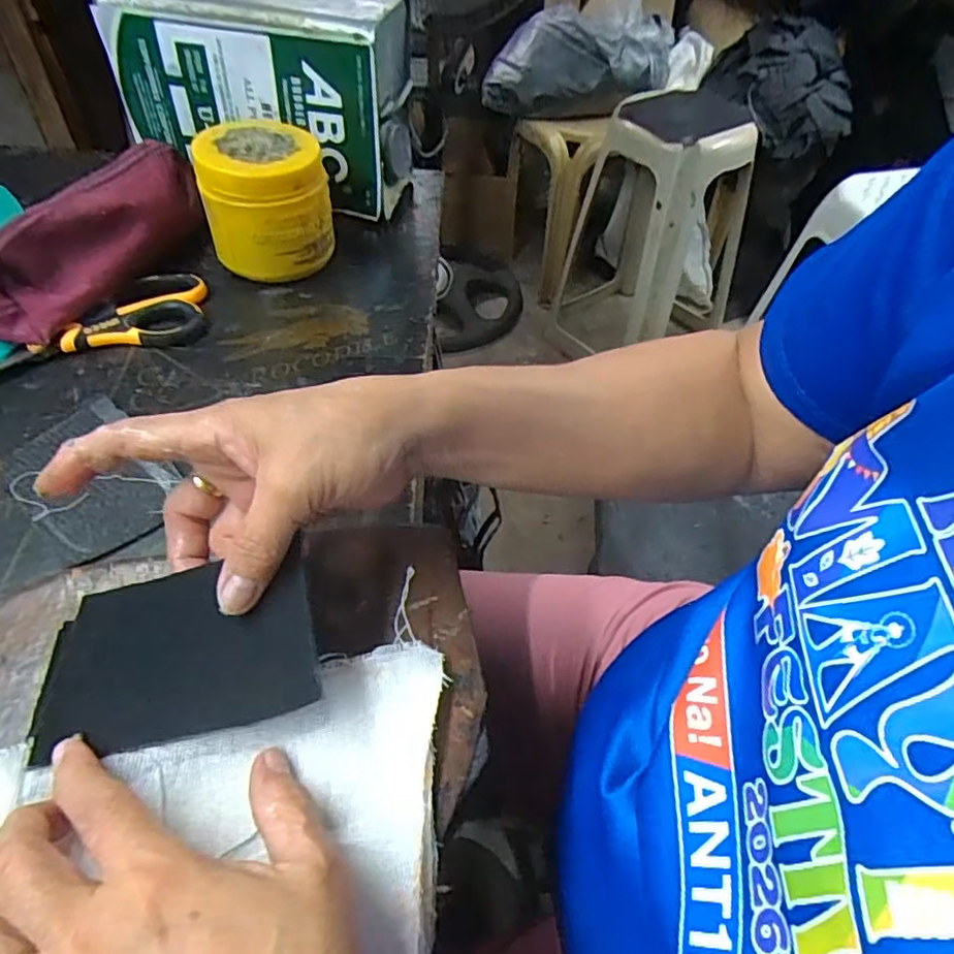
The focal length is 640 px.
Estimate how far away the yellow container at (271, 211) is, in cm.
50.9
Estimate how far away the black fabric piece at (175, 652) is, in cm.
26.7
